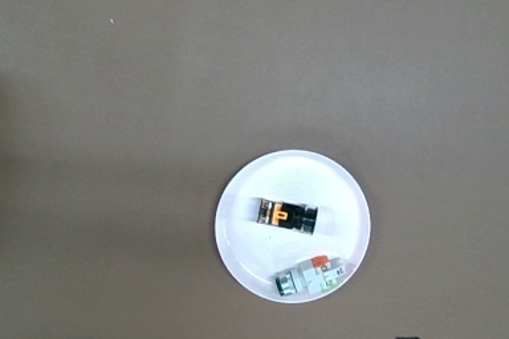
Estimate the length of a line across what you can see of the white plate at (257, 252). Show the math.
True size ≈ 18.2 cm
Opposite edges: (224, 260), (361, 192)
Size in the image = sqrt((361 - 224)^2 + (260 - 192)^2) = 153 px
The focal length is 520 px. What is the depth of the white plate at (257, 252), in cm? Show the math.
Distance from the camera = focal length * true size / size in the image = 520 * 18.2 / 153 = 61.9 cm
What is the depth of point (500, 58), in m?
0.618
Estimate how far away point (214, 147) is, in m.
0.616
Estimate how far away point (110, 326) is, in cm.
62.9
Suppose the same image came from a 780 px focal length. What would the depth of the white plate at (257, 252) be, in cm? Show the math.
Distance from the camera = focal length * true size / size in the image = 780 * 18.2 / 153 = 92.8 cm
